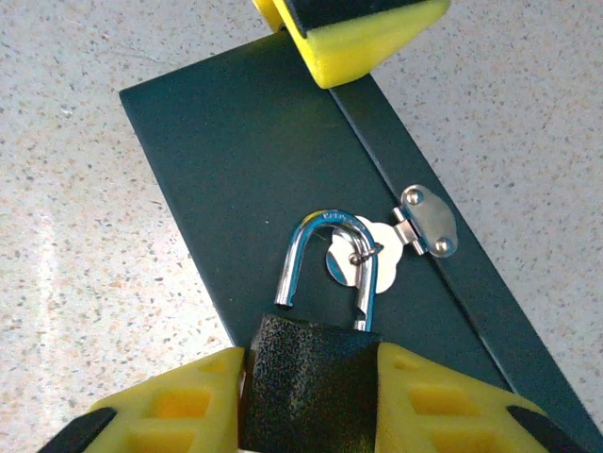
How far does the point at [29, 148] sit from the hasp at [426, 222]?
A: 120 mm B: 173 mm C: 248 mm D: 355 mm

C

Estimate depth: the padlock at [310, 362].
A: 48 mm B: 82 mm C: 140 mm D: 28 mm

B

Length of the straight line joining the point at [520, 282] and the padlock at [310, 362]?
A: 358 mm B: 596 mm C: 216 mm

C

Distance of the point at [113, 29] from the lens?
A: 261 mm B: 547 mm C: 125 mm

A

Give me the range from the camera to the point at [520, 282].
A: 243 mm B: 85 mm C: 144 mm D: 50 mm

A

How far off is the hasp at [426, 222] from whoever took this picture?
A: 106 mm B: 217 mm

A

I want to know how far the point at [385, 398] is from the camera.
A: 46 mm B: 72 mm

B

What's the distance to the point at [29, 148] from the camera position?
A: 431 mm B: 231 mm C: 805 mm

B

